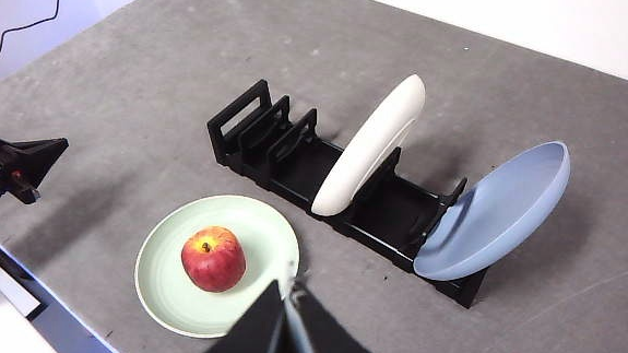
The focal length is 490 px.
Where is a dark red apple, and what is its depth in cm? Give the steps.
Location: (211, 254)
Edge pixels: (199, 231), (228, 288)
Span in pixels = √((228 − 199)² + (288 − 231)²) = 64 px
Physical span ≈ 7.4 cm
Depth = focal length × physical span / span in pixels = 490 × 7.4 / 64 = 56.7 cm
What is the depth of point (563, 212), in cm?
63.0
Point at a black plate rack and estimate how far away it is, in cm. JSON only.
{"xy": [391, 215], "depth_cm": 64.0}
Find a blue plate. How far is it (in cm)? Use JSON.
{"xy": [508, 204], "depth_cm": 54.5}
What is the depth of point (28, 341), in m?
0.568
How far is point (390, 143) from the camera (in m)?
0.524
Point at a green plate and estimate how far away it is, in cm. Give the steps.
Location: (194, 313)
Edge pixels: (148, 312), (277, 212)
Span in pixels = √((277 − 148)² + (312 − 212)²) = 163 px
Physical span ≈ 19.8 cm
Depth = focal length × physical span / span in pixels = 490 × 19.8 / 163 = 59.5 cm
